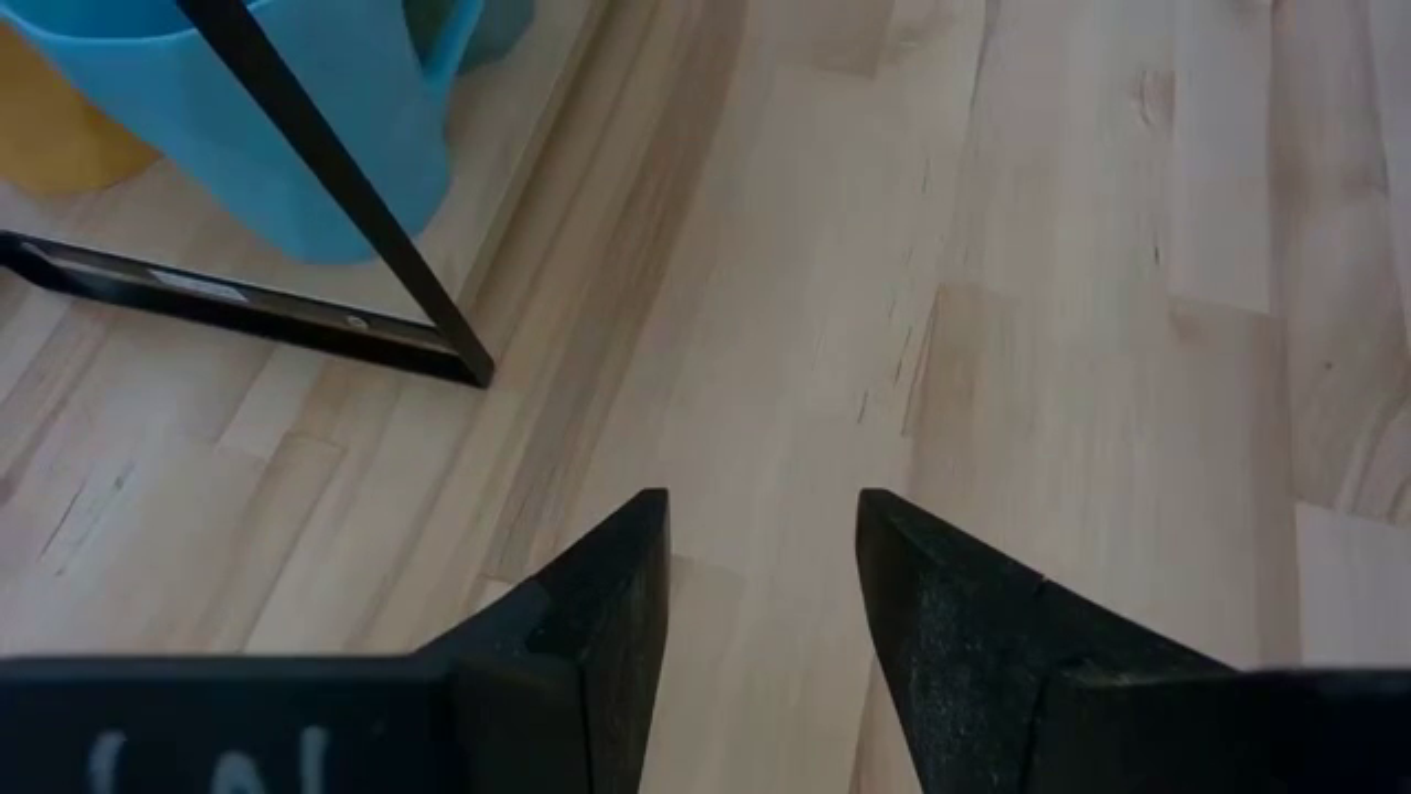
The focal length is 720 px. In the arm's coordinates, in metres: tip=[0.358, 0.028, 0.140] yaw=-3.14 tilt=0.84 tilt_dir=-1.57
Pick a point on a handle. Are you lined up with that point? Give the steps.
Handle: at (453, 40)
Going straight down, the gripper lands at: (744, 667)
Error right in the picture: about -0.096 m
Error up in the picture: about 0.183 m
Picture right, in the arm's axes = (cos(yaw), sin(yaw)) = (cos(-3.14), sin(-3.14)) = (-1.000, -0.002)
Picture up, in the arm's axes = (-sin(yaw), cos(yaw)) = (0.002, -1.000)
Move = error right * picture right + error up * picture up = -0.096 * (-1.000, -0.002) + 0.183 * (0.002, -1.000) = (0.096, -0.183) m
Target = tip + move = (0.358, 0.028) + (0.096, -0.183) = (0.454, -0.155) m
Length of the move = sqrt(0.096^2 + (-0.183)^2) = 0.207 m
Lined up (within 0.02 m)? 0.207 >= 0.02, so no
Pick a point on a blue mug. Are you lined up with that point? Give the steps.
Blue mug: at (124, 45)
Going straight down, the gripper lands at: (744, 667)
Error right in the picture: about -0.138 m
Error up in the picture: about 0.107 m
Picture right, in the arm's axes = (cos(yaw), sin(yaw)) = (cos(-3.14), sin(-3.14)) = (-1.000, -0.002)
Picture up, in the arm's axes = (-sin(yaw), cos(yaw)) = (0.002, -1.000)
Move = error right * picture right + error up * picture up = -0.138 * (-1.000, -0.002) + 0.107 * (0.002, -1.000) = (0.138, -0.107) m
Target = tip + move = (0.358, 0.028) + (0.138, -0.107) = (0.496, -0.079) m
Length of the move = sqrt(0.138^2 + (-0.107)^2) = 0.175 m
Lined up (within 0.02 m)? 0.175 >= 0.02, so no
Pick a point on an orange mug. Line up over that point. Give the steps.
Orange mug: at (71, 153)
Going straight down, the gripper lands at: (744, 667)
Error right in the picture: about -0.234 m
Error up in the picture: about 0.158 m
Picture right, in the arm's axes = (cos(yaw), sin(yaw)) = (cos(-3.14), sin(-3.14)) = (-1.000, -0.002)
Picture up, in the arm's axes = (-sin(yaw), cos(yaw)) = (0.002, -1.000)
Move = error right * picture right + error up * picture up = -0.234 * (-1.000, -0.002) + 0.158 * (0.002, -1.000) = (0.234, -0.158) m
Target = tip + move = (0.358, 0.028) + (0.234, -0.158) = (0.592, -0.130) m
Length of the move = sqrt(0.234^2 + (-0.158)^2) = 0.282 m
Lined up already (within 0.02 m)? 0.282 >= 0.02, so no
